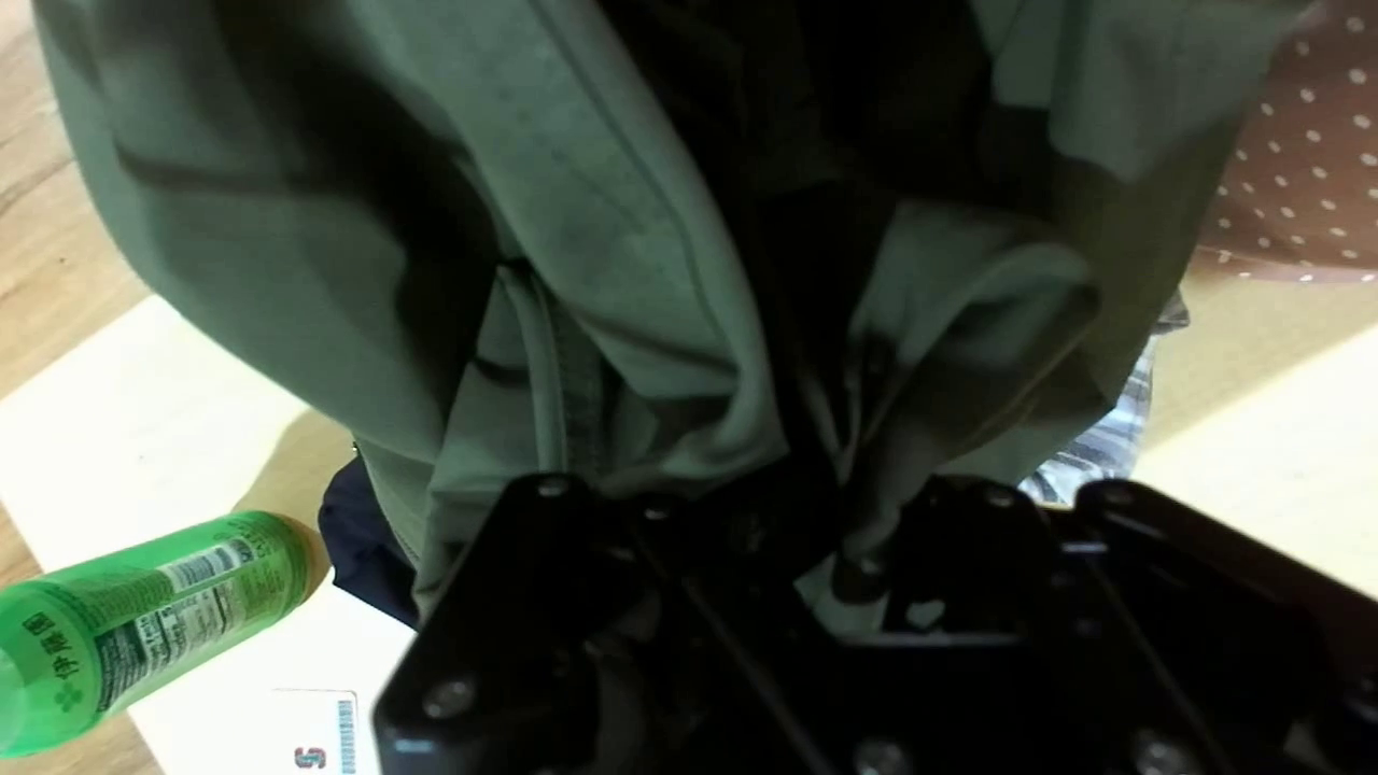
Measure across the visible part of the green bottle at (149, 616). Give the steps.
Actual size ≈ 6.4 cm
Endpoints: (127, 548), (170, 681)
Apparent size = √((170 − 127)² + (681 − 548)²) = 140 px
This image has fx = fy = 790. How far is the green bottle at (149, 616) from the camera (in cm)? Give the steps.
Depth = focal length × actual size / apparent size = 790 × 6.4 / 140 = 36.1 cm
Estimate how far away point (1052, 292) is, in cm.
14.3
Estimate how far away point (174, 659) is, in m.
0.351
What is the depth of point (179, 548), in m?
0.381
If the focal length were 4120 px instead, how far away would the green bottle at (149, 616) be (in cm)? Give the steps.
Depth = focal length × actual size / apparent size = 4120 × 6.4 / 140 = 188.3 cm
